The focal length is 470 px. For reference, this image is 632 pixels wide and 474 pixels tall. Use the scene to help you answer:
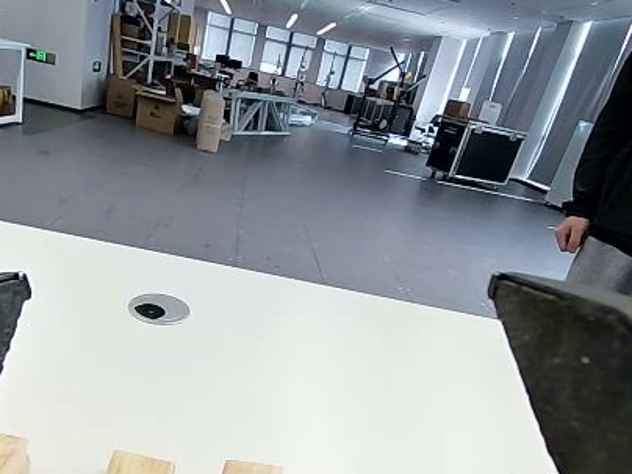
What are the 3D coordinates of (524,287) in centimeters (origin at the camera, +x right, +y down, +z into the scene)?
(3.7, 0.9, 9.0)

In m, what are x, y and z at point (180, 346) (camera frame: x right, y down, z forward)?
(-0.115, 0.093, 0.389)

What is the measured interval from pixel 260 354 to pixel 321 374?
5.6 cm

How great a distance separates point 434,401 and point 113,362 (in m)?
0.268

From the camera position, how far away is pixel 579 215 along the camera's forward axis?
1.109m

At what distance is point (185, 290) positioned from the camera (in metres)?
0.483

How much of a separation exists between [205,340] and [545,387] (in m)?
0.358

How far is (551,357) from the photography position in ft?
0.262

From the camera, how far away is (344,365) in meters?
0.432

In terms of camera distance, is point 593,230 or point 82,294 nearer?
point 82,294

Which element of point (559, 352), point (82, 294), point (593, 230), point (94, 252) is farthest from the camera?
point (593, 230)

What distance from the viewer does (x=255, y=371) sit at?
1.264ft

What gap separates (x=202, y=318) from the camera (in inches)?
17.28

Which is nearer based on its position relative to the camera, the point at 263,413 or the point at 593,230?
the point at 263,413

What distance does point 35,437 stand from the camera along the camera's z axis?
0.864 feet

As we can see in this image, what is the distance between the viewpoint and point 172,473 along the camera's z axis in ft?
0.796

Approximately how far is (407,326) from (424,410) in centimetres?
14.6

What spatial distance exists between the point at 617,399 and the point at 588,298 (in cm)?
1.5

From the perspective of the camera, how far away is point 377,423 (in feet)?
1.203

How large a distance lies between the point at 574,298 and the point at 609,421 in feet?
0.059

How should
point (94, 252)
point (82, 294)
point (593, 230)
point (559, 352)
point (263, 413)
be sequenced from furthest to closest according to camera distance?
point (593, 230) > point (94, 252) > point (82, 294) > point (263, 413) > point (559, 352)

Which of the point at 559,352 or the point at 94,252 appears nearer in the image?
the point at 559,352

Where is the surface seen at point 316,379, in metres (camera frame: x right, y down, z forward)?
(0.000, 0.121, 0.399)
